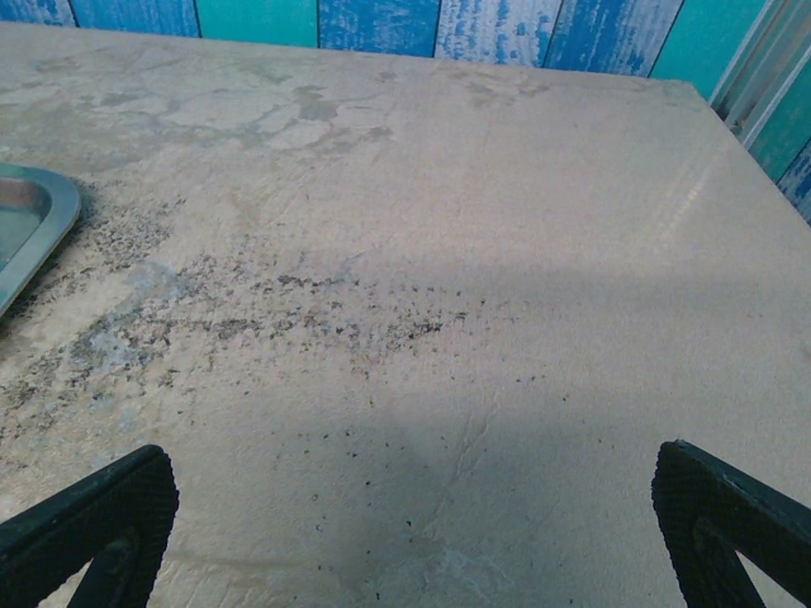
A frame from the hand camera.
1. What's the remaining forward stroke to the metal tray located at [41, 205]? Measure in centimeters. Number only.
16.0
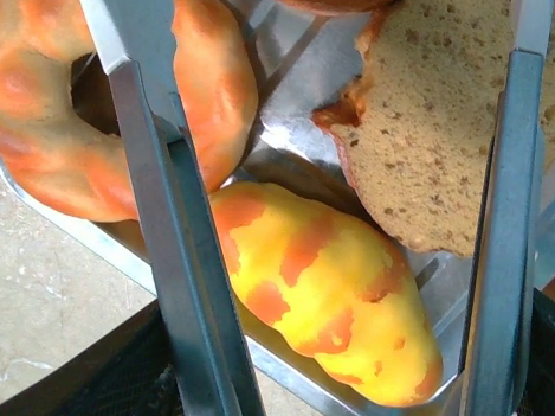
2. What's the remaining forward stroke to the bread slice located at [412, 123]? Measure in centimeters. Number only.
9.0
